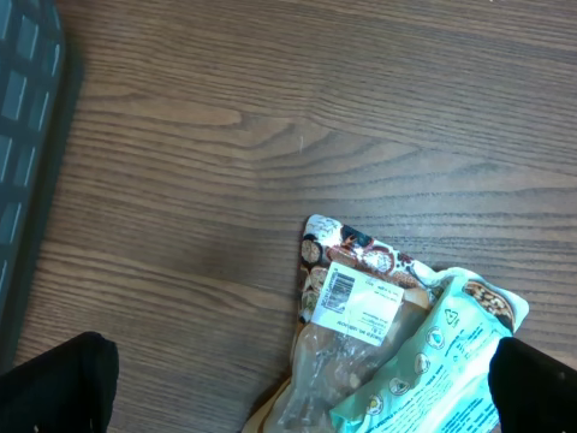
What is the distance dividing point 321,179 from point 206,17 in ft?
0.498

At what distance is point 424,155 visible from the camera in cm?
27.6

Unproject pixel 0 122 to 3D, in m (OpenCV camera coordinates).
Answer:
(-0.156, -0.051, 0.213)

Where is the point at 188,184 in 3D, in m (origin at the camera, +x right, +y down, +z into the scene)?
(-0.073, -0.023, 0.287)

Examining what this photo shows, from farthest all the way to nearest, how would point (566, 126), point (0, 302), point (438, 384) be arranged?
point (566, 126) > point (0, 302) > point (438, 384)

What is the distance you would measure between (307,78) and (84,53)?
0.171 meters

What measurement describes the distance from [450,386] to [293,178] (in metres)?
0.166

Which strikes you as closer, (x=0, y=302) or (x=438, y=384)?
(x=438, y=384)

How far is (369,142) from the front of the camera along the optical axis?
280 mm

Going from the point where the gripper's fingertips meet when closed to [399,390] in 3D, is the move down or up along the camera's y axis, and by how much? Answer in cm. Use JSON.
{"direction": "down", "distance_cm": 6.5}

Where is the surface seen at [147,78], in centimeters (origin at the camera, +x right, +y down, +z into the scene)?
(-10.6, -10.3, 29.5)

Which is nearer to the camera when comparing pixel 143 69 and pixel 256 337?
pixel 256 337

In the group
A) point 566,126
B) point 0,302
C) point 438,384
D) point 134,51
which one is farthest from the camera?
point 134,51

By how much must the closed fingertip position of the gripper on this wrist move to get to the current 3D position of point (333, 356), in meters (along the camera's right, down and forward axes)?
(0.026, 0.052, 0.143)

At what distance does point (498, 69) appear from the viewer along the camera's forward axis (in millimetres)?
277

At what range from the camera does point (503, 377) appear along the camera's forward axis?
0.089 metres

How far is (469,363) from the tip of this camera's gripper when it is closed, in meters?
0.177

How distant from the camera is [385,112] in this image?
281 millimetres

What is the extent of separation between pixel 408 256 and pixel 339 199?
0.063 m

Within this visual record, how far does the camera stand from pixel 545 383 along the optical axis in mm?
73

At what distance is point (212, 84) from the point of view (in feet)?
0.956

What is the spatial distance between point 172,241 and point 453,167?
20.8 centimetres

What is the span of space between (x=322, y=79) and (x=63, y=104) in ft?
0.633

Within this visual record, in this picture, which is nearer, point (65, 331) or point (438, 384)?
point (438, 384)

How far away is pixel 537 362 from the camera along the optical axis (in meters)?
0.077

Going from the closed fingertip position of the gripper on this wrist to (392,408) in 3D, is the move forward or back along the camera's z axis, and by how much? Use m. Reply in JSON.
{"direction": "forward", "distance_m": 0.122}

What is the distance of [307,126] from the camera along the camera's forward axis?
28.4 cm
